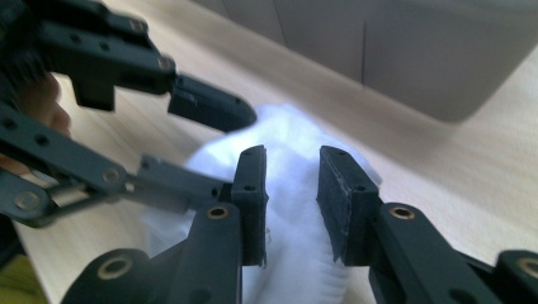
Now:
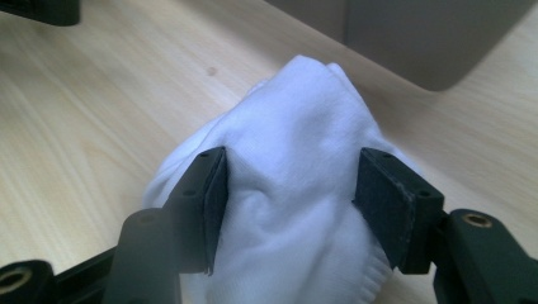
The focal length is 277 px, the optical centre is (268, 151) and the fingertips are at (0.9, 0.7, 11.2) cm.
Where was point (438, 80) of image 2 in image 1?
[452, 113]
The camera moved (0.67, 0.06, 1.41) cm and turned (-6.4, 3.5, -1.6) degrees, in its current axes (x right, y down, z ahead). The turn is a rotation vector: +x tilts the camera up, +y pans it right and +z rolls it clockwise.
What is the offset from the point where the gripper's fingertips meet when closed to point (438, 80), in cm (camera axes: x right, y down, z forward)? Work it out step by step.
In image 1: (452, 113)
Lens distortion: small
Without the rotation = (452, 113) rotated by (6.4, -3.5, 1.6) degrees = (433, 88)
Shift in y = 88 − 80 = 8 px, too small to triangulate
Estimated depth ≈ 12.0 cm
Right of the camera = (x − centre x) × depth ÷ focal length = (438 − 268) × 12.0 ÷ 277 = 7.4 cm
Down from the camera = (y − centre y) × depth ÷ focal length = (80 − 151) × 12.0 ÷ 277 = -3.1 cm
From the fingertips = (right, down, depth) − fingertips = (7.4, -3.1, 12.0) − (0.9, 0.7, 11.2) = (6.5, -3.8, 0.8) cm
Between the fingers? no
